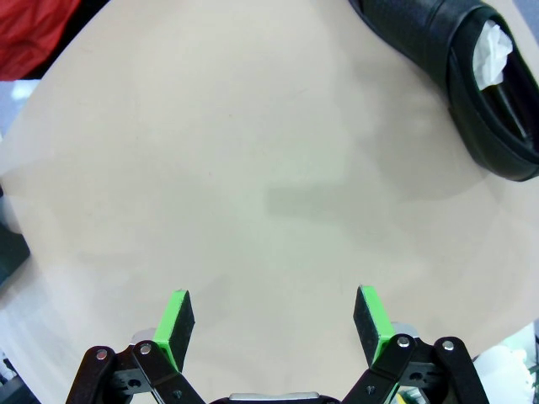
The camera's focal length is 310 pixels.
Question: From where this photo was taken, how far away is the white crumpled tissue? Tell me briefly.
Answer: 0.147 m from the camera.

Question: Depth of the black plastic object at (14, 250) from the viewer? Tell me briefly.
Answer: About 0.361 m.

